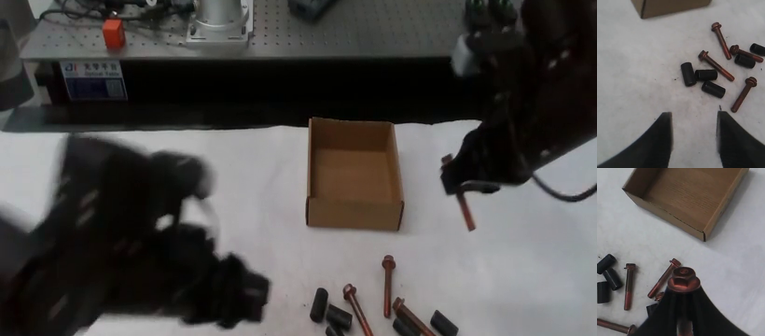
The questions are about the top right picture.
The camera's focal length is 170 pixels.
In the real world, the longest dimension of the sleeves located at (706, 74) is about 3.2 cm.
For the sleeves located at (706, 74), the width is 1.5 cm.
